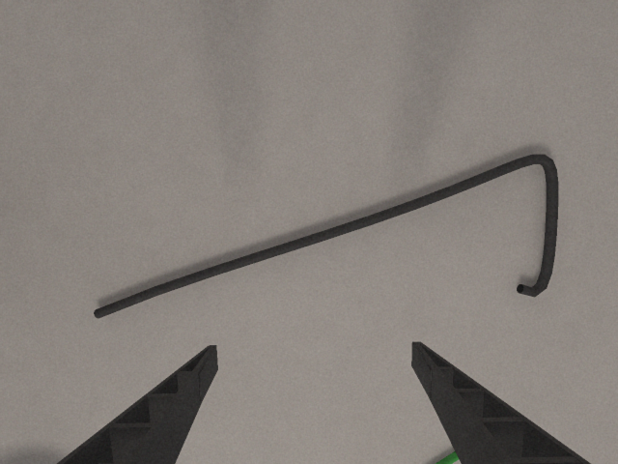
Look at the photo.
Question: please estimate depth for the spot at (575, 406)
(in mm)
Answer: Maybe 242 millimeters.

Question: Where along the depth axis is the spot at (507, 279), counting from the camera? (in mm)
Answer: That's 226 millimeters.

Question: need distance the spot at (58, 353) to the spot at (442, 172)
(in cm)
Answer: About 29.3 centimeters, straight-line.

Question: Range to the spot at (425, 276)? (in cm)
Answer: It's 22.6 centimeters away.

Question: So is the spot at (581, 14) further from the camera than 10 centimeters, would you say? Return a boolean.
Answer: True

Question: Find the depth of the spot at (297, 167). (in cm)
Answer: About 21.4 centimeters from the camera.

